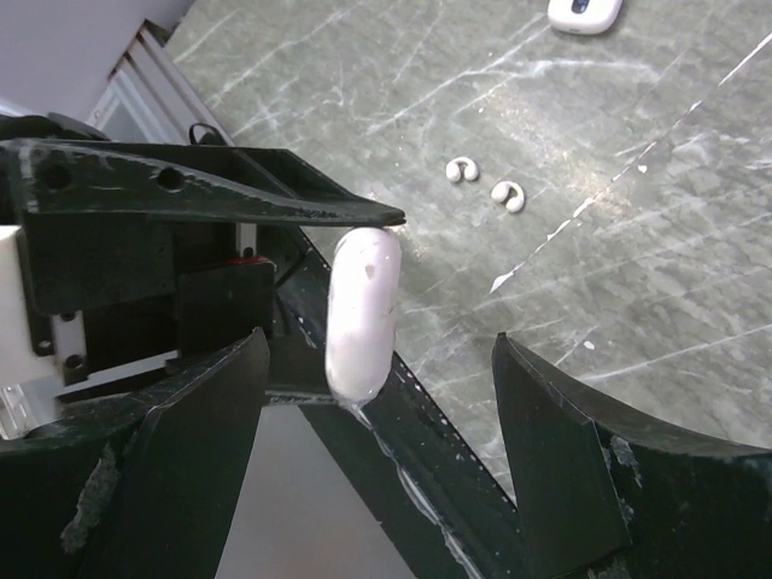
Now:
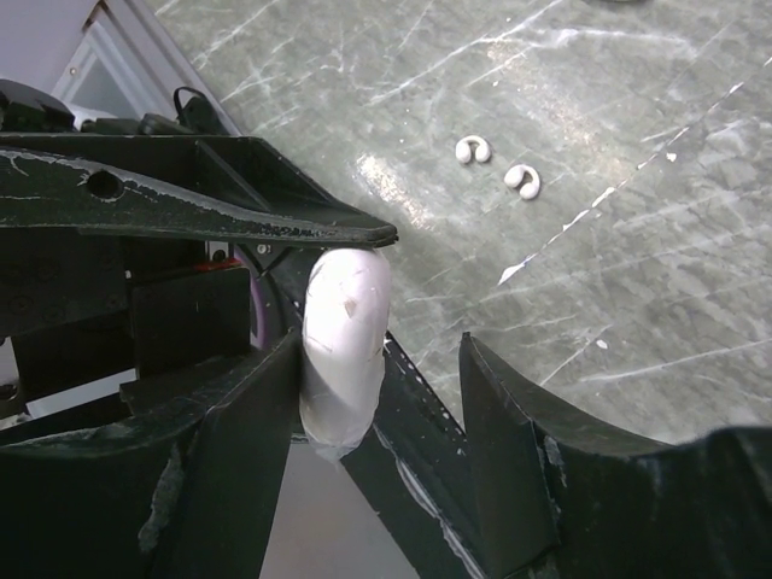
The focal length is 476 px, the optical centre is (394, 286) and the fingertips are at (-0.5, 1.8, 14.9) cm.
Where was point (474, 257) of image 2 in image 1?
[466, 268]
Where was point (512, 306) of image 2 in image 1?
[503, 313]
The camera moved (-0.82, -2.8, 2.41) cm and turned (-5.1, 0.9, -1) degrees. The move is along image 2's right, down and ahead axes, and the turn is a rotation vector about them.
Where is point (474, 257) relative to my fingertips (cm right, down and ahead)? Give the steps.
Match in image 1: (466, 268)
Lens distortion: small
Corrected for the turn = (466, 268) rotated by (5.1, -0.9, 1) degrees = (460, 227)
Shift in y = 227 - 257 = -30 px
Pixels from centre = 227 - 286 = -59 px
Depth = (focal length * move down - pixels from centre * move ahead) / shift = (476 * (-2.8) - (-59) * 2.41) / (-30) = (-1332.8 - (-142.19)) / (-30) = -1190.61 / (-30) = 39.7 cm
Right of the camera = (x - centre x) * depth / focal length = (474 - 394) * 39.7 / 476 = 6.7 cm
Down from the camera = (y - centre y) * depth / focal length = (257 - 286) * 39.7 / 476 = -2.4 cm
Offset = (right, down, depth) - fingertips = (6.7, -2.4, 39.7) - (-0.5, 1.8, 14.9) = (7.2, -4.2, 24.8) cm
Is that point where the fingertips would close? no
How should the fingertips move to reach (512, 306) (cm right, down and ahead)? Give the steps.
Match in image 1: (503, 313)
Lens distortion: small
Corrected for the turn = (503, 313) rotated by (5.1, -0.9, 1) degrees = (495, 272)
Shift in y = 272 - 306 = -34 px
Pixels from centre = 272 - 286 = -14 px
Depth = (focal length * move down - pixels from centre * move ahead) / shift = (476 * (-2.8) - (-14) * 2.41) / (-34) = (-1332.8 - (-33.74)) / (-34) = -1299.06 / (-34) = 38.2 cm
Right of the camera = (x - centre x) * depth / focal length = (512 - 394) * 38.2 / 476 = 9.5 cm
Down from the camera = (y - centre y) * depth / focal length = (306 - 286) * 38.2 / 476 = 1.6 cm
Offset = (right, down, depth) - fingertips = (9.5, 1.6, 38.2) - (-0.5, 1.8, 14.9) = (10.0, -0.2, 23.3) cm
Is that point where the fingertips would close? no
